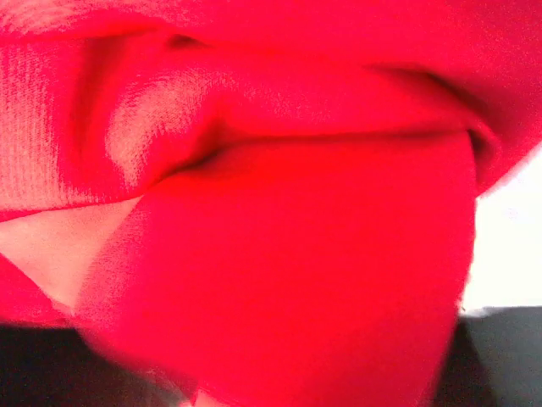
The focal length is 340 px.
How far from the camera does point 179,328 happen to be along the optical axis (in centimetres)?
6.5
